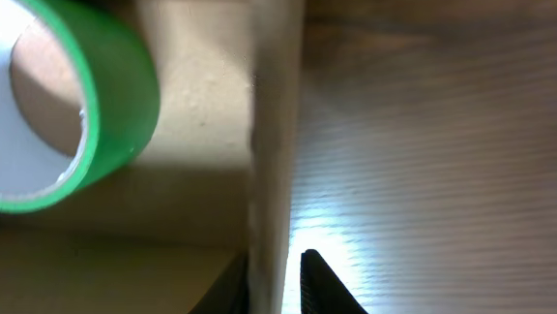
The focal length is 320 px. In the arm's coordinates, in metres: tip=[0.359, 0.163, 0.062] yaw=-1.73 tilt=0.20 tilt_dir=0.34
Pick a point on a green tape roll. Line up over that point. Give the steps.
Green tape roll: at (25, 175)
Spot straight below the gripper: (291, 189)
Gap right in the image ≈ -0.119 m
Gap up in the image ≈ 0.013 m
Image right, in the arm's axes = (cos(yaw), sin(yaw)) = (cos(-1.73), sin(-1.73)) = (-0.159, -0.987)
Image up, in the arm's axes = (-sin(yaw), cos(yaw)) = (0.987, -0.159)
Move = gap right × image right + gap up × image up = -0.119 × (-0.159, -0.987) + 0.013 × (0.987, -0.159) = (0.032, 0.115) m
Goal = tip + move = (0.359, 0.163) + (0.032, 0.115) = (0.391, 0.278) m
Length of the move = √(0.032² + 0.115²) = 0.119 m
Already lined up (within 0.02 m)? 0.119 ≥ 0.02, so no
